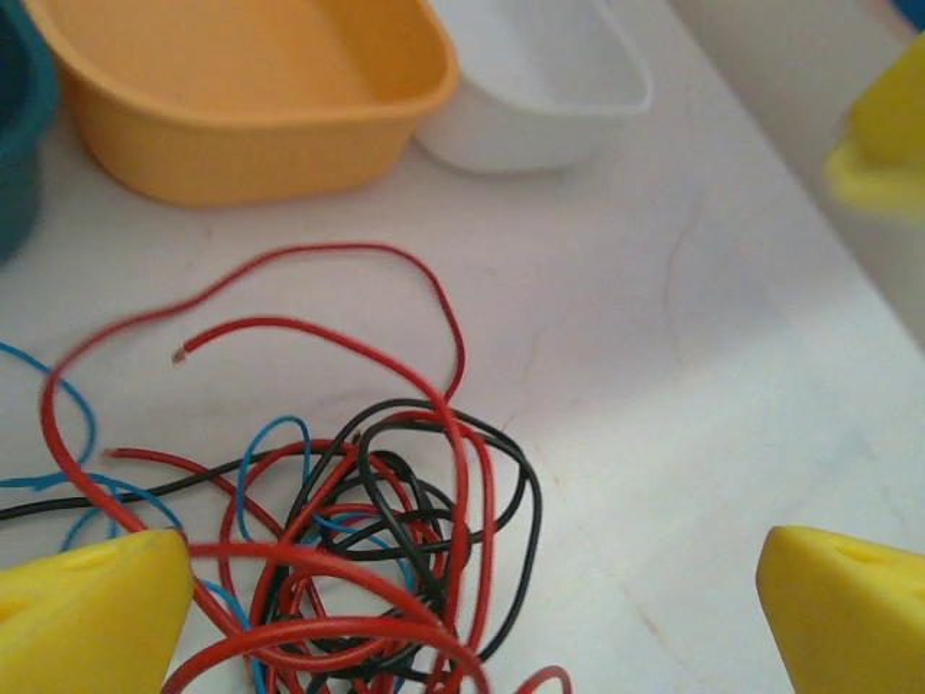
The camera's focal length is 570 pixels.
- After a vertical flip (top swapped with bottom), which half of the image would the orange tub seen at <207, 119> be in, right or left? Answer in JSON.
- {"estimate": "left"}
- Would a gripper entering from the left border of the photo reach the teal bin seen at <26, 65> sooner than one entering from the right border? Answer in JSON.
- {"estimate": "yes"}
